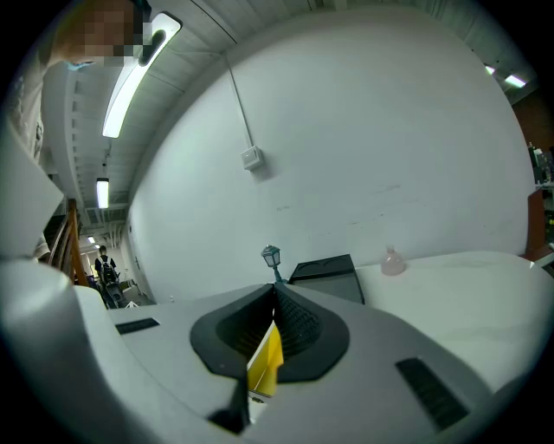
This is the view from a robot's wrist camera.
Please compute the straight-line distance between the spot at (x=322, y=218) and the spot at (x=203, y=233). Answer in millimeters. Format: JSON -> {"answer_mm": 743}
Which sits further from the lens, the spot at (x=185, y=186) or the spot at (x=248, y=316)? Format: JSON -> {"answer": "spot at (x=185, y=186)"}
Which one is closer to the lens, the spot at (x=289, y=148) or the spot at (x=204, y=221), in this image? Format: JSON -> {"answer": "spot at (x=289, y=148)"}
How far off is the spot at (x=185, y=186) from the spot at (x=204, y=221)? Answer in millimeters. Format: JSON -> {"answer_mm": 342}
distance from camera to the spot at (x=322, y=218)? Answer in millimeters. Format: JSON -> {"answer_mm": 509}
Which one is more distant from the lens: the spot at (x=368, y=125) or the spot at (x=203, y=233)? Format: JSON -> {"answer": "spot at (x=203, y=233)"}
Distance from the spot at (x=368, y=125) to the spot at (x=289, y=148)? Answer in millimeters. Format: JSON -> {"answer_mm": 344}
